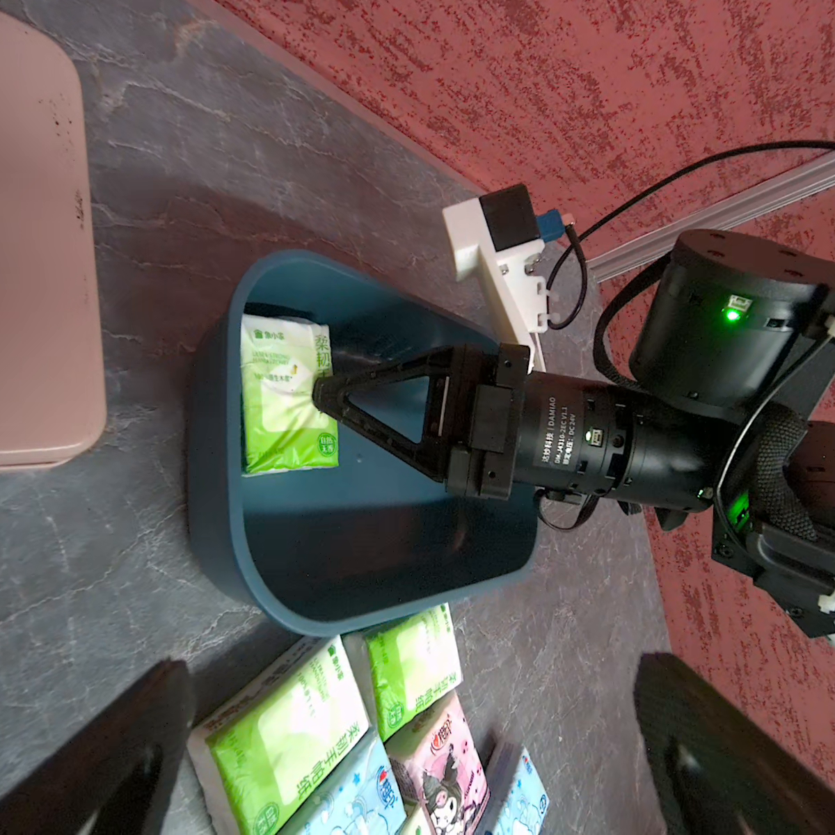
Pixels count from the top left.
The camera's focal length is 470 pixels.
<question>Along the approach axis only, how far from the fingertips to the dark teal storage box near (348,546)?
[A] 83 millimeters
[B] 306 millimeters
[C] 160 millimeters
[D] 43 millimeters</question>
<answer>[C] 160 millimeters</answer>
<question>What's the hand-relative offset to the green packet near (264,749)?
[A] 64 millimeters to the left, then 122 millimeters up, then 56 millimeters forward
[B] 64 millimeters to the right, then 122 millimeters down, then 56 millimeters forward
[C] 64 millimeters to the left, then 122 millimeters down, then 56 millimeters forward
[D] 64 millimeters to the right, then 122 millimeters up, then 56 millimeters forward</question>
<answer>[C] 64 millimeters to the left, then 122 millimeters down, then 56 millimeters forward</answer>
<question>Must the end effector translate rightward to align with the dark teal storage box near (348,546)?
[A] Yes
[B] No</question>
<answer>[B] No</answer>
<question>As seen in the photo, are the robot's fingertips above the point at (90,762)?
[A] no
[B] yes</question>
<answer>[B] yes</answer>
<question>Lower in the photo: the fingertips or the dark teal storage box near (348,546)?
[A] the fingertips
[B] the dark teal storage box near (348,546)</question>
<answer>[A] the fingertips</answer>
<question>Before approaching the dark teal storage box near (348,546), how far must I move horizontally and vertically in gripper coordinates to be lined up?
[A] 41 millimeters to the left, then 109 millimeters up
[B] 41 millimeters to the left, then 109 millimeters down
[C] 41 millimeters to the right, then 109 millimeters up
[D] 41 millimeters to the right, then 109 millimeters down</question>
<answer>[B] 41 millimeters to the left, then 109 millimeters down</answer>
